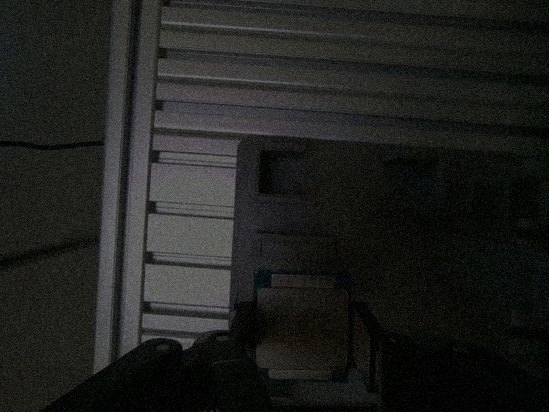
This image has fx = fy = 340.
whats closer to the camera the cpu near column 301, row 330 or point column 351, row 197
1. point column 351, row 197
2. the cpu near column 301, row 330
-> 2.
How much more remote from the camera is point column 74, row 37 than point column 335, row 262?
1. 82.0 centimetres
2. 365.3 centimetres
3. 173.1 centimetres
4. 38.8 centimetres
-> 1.
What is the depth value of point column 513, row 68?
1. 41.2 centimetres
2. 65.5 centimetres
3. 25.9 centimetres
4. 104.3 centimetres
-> 3.
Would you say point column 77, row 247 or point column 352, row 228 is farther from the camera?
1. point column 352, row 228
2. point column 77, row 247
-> 2.
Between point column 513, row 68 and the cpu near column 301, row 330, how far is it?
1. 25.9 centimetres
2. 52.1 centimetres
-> 1.
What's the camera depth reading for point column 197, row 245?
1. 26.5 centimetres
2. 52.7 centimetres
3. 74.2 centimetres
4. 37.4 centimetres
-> 1.
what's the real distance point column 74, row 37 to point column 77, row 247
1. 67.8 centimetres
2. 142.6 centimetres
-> 1.
